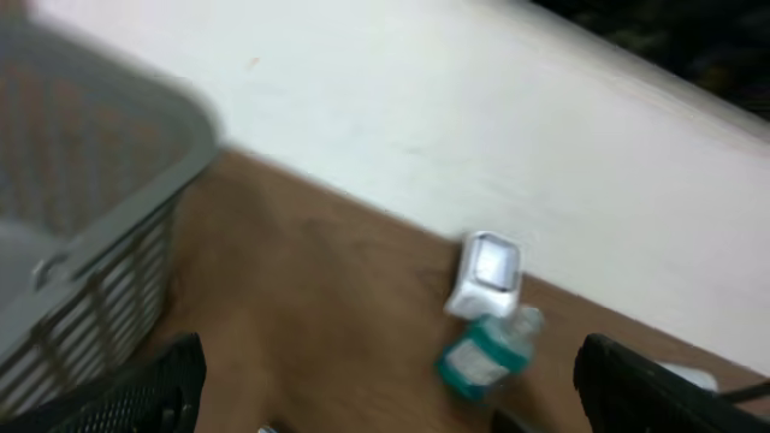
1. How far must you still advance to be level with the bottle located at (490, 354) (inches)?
10.3 in.
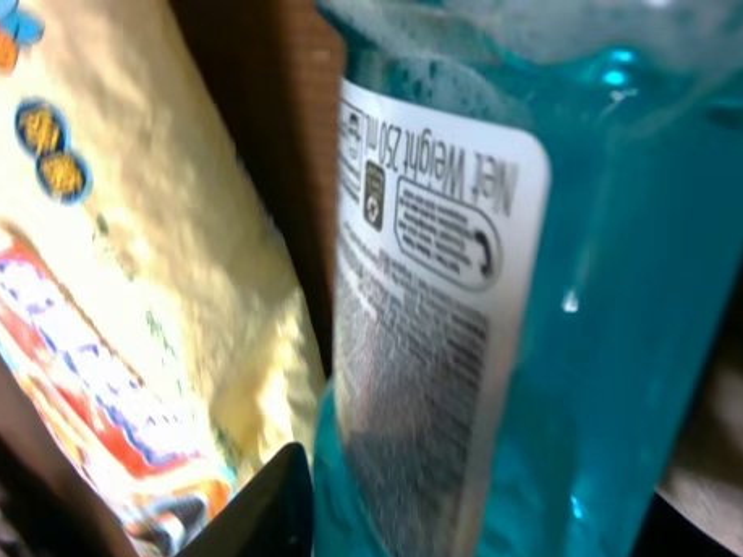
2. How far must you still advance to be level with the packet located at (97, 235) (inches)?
1.2 in.
